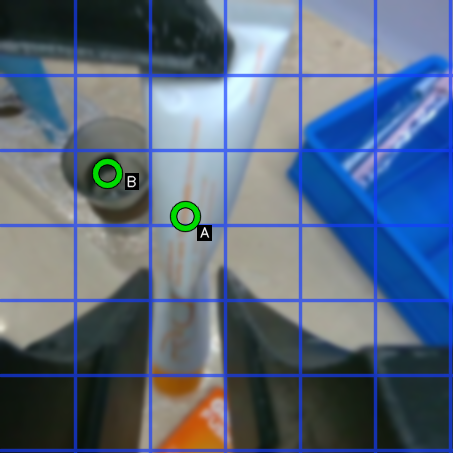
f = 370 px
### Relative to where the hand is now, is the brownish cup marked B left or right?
Left.

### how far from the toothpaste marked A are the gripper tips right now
24mm.

